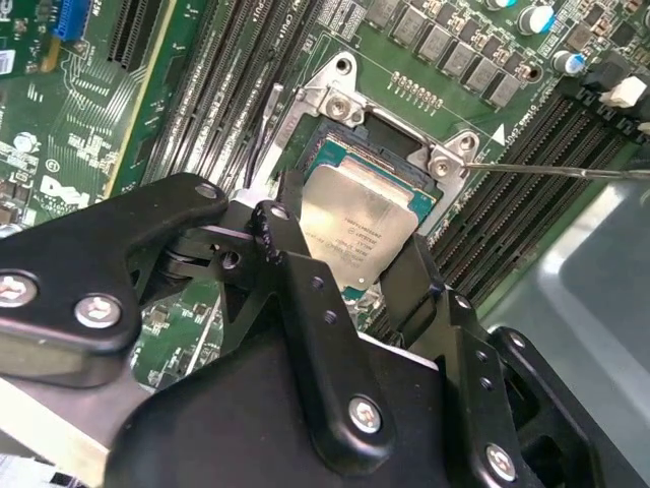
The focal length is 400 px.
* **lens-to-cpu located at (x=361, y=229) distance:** 14.5 centimetres.
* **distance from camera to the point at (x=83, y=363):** 5.5 centimetres.
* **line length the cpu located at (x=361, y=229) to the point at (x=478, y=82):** 6.7 centimetres.
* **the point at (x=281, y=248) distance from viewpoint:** 9.5 centimetres.
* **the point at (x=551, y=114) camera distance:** 15.0 centimetres.
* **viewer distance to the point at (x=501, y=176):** 16.1 centimetres.
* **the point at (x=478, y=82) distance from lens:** 14.2 centimetres.
